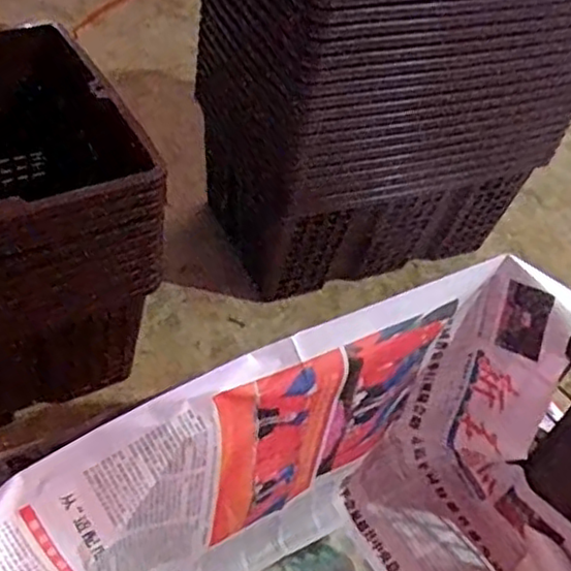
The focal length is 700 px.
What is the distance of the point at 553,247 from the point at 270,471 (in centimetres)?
83.8

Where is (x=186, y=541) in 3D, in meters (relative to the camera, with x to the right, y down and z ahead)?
(-0.075, 0.194, 0.520)

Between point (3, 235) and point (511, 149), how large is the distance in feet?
2.204

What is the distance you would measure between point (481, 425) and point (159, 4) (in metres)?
1.270

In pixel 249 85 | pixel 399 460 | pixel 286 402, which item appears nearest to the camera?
pixel 286 402

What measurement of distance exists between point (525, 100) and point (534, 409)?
0.471 metres

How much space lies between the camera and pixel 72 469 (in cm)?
41.8

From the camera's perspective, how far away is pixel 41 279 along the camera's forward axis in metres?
0.668

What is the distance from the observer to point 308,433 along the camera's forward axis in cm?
52.5

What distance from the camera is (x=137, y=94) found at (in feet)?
4.228

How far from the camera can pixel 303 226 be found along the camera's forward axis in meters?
0.930

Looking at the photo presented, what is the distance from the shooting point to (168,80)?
4.421 feet

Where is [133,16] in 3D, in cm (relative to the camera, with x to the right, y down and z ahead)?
(-32.9, -58.0, 150.6)

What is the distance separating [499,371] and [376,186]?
0.378m

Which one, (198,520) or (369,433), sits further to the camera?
(369,433)

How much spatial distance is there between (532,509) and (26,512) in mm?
438

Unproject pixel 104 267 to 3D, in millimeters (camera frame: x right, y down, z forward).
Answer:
(-184, -18, 699)

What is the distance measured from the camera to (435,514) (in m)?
0.639

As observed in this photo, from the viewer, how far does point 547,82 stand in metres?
0.893

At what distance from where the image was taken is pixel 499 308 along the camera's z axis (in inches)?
23.49

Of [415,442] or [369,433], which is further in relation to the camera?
[415,442]

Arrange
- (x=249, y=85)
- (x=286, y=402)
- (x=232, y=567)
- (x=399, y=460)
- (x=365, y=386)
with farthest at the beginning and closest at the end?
(x=249, y=85), (x=399, y=460), (x=232, y=567), (x=365, y=386), (x=286, y=402)
